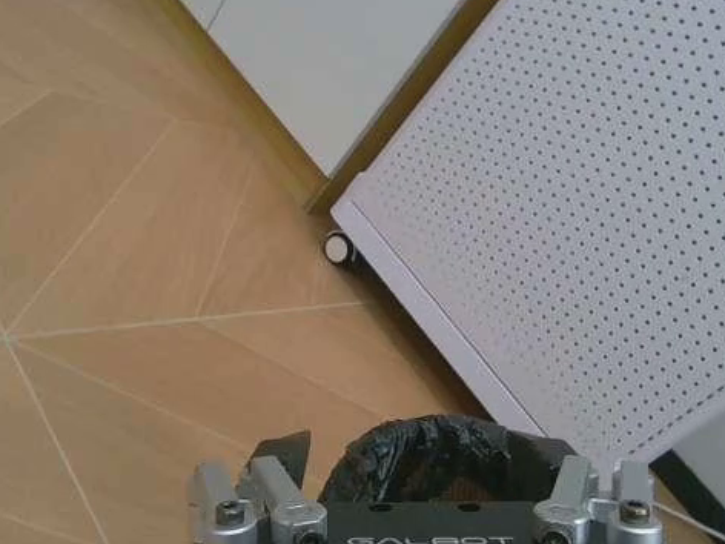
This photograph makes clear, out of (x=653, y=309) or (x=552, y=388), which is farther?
(x=552, y=388)

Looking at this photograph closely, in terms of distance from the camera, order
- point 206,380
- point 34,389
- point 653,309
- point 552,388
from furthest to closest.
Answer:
1. point 552,388
2. point 653,309
3. point 206,380
4. point 34,389

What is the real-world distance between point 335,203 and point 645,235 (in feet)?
1.66

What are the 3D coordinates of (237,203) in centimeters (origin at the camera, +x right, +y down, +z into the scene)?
(-18.6, -10.1, 91.4)

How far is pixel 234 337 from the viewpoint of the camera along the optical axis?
0.68 m

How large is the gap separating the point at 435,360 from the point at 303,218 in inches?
12.48

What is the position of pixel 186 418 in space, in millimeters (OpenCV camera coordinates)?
(-163, 137, 558)

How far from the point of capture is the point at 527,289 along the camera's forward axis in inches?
30.18

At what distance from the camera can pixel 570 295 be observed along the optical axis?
73.6cm

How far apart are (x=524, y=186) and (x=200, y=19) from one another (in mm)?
720

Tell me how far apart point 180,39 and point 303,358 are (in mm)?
817

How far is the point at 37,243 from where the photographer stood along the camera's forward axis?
0.61 metres

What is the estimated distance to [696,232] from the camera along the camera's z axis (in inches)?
25.90

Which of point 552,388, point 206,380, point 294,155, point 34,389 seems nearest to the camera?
point 34,389

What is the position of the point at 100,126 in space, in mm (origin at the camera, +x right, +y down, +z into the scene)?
(-352, -194, 833)

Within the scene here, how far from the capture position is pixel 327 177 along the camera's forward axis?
38.87 inches

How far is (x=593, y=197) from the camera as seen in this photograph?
2.365 feet

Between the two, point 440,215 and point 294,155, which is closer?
point 440,215

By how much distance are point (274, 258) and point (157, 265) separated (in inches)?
7.80

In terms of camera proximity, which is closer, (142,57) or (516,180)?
(516,180)

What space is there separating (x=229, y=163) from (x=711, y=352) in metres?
0.74

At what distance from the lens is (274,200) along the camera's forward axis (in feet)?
3.26

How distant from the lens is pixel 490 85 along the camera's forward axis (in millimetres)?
793
